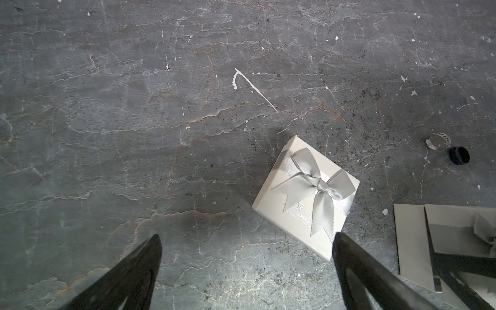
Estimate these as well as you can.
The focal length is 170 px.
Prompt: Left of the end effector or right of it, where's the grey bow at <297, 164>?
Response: The answer is right.

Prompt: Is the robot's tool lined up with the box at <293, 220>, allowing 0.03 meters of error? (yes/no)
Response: No.

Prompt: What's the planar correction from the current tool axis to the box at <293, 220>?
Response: Move 0.039 meters right and 0.029 meters down.

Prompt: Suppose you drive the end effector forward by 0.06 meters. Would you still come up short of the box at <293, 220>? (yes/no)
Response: No.

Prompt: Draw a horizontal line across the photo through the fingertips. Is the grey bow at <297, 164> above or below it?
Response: In the photo, the grey bow at <297, 164> is above the fingertips.

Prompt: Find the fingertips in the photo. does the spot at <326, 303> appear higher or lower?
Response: The spot at <326, 303> is lower in the photo.

